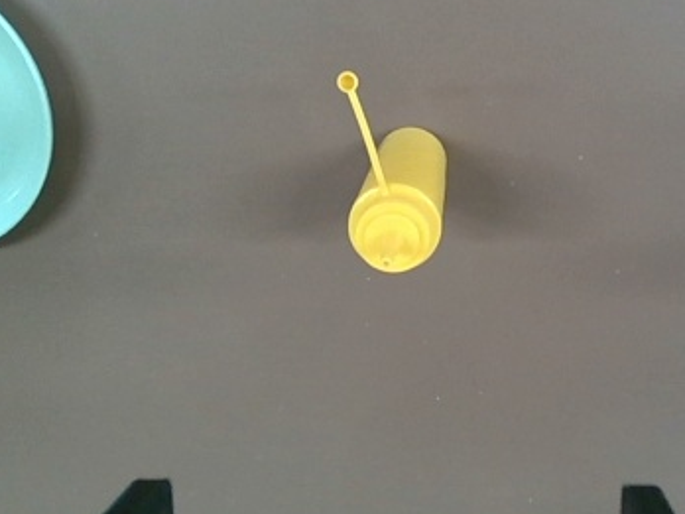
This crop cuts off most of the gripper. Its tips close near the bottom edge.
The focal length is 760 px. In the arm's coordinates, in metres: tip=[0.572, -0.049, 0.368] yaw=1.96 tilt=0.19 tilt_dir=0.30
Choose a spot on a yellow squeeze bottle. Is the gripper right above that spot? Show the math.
Yellow squeeze bottle: at (398, 209)
Spot straight below the gripper: (435, 201)
Offset right in the picture ≈ -0.018 m
Offset up in the picture ≈ 0.002 m
Picture right, in the arm's axes = (cos(yaw), sin(yaw)) = (cos(1.96), sin(1.96)) = (-0.379, 0.925)
Picture up, in the arm's axes = (-sin(yaw), cos(yaw)) = (-0.925, -0.379)
Move = offset right × picture right + offset up × picture up = -0.018 × (-0.379, 0.925) + 0.002 × (-0.925, -0.379) = (0.005, -0.017) m
Target = tip + move = (0.572, -0.049) + (0.005, -0.017) = (0.577, -0.066) m
Length of the move = √(0.005² + (-0.017)²) = 0.018 m
Lined up (within 0.02 m)? 0.018 < 0.02, so yes
